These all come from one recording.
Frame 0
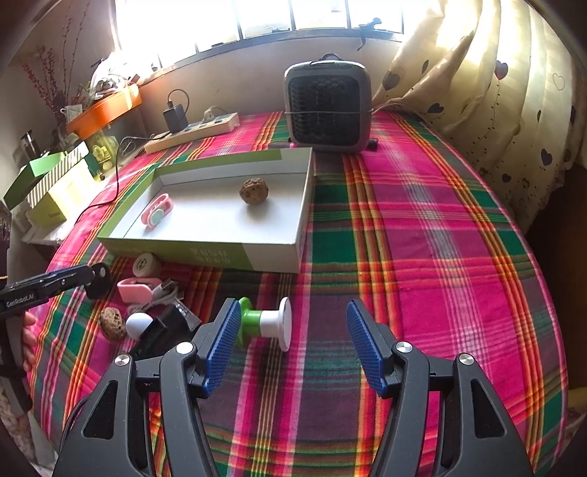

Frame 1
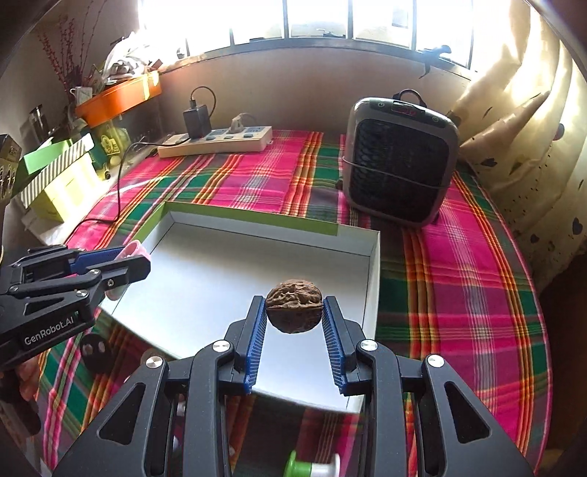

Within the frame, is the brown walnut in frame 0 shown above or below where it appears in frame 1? above
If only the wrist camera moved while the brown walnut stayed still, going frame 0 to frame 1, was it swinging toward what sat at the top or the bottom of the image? the top
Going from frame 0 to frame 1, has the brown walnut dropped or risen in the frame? dropped
